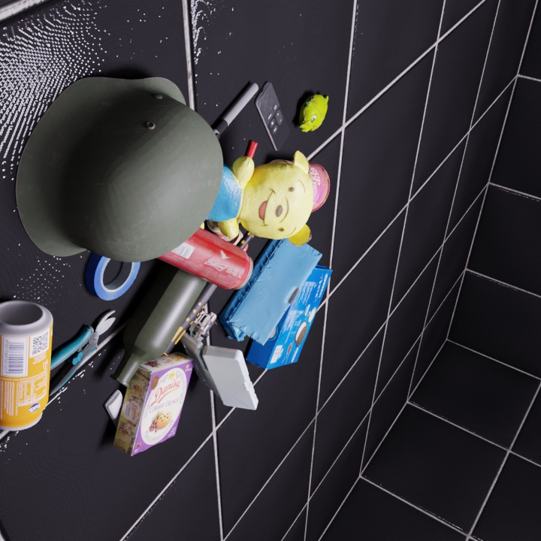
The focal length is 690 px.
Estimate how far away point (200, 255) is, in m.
0.969
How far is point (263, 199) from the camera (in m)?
1.001
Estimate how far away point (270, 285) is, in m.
1.295
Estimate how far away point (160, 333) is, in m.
1.011
